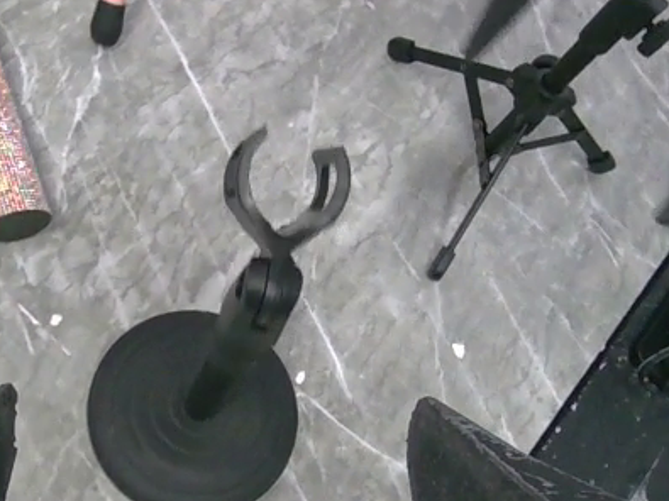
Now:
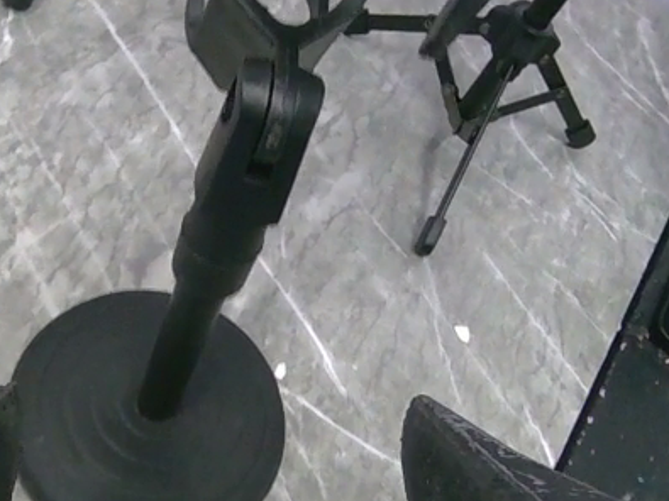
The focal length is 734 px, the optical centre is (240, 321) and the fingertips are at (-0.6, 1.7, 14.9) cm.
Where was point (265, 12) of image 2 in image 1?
[268, 226]
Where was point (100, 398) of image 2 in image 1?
[157, 401]
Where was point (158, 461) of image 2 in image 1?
[197, 451]
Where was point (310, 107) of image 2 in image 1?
[292, 292]
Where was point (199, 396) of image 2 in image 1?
[231, 403]
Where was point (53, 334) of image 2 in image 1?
[125, 345]
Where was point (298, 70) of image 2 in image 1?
[288, 263]
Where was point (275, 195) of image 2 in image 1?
[269, 338]
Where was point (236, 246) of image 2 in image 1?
[246, 359]
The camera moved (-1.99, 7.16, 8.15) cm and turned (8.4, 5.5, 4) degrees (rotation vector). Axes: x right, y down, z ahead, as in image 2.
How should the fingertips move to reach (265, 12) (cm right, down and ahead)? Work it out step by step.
Match in image 1: (268, 226)
Lens distortion: small
Without the rotation = (268, 226) rotated by (-8.4, -5.5, -4) degrees = (195, 335)
Shift in y = 335 − 12 = 323 px
Pixels from centre = 335 − 321 = 14 px
Depth = (focal length × move down − pixels from centre × move ahead) ÷ shift = (734 × 7.16 − 14 × 8.15) ÷ 323 = (5255.44 − 114.1) ÷ 323 = 5141.34 ÷ 323 = 15.9 cm
Right of the camera = (x − centre x) × depth ÷ focal length = (265 − 240) × 15.9 ÷ 734 = 0.5 cm
Down from the camera = (y − centre y) × depth ÷ focal length = (12 − 321) × 15.9 ÷ 734 = -6.7 cm
From the fingertips = (right, down, depth) − fingertips = (0.5, -6.7, 15.9) − (-0.6, 1.7, 14.9) = (1.1, -8.4, 1.0) cm
If I closed now, would that point be between the fingertips? no
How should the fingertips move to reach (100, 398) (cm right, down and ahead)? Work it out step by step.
Match in image 1: (157, 401)
Lens distortion: small
Without the rotation = (157, 401) rotated by (-8.4, -5.5, -4) degrees = (91, 523)
Shift in y = 523 − 398 = 125 px
Pixels from centre = 523 − 321 = 202 px
Depth = (focal length × move down − pixels from centre × move ahead) ÷ shift = (734 × 7.16 − 202 × 8.15) ÷ 125 = (5255.44 − 1646.3) ÷ 125 = 3609.14 ÷ 125 = 28.9 cm
Right of the camera = (x − centre x) × depth ÷ focal length = (100 − 240) × 28.9 ÷ 734 = -5.5 cm
Down from the camera = (y − centre y) × depth ÷ focal length = (398 − 321) × 28.9 ÷ 734 = 3.0 cm
From the fingertips = (right, down, depth) − fingertips = (-5.5, 3.0, 28.9) − (-0.6, 1.7, 14.9) = (-4.9, 1.3, 14.0) cm
If I closed now, would that point be between the fingertips? no
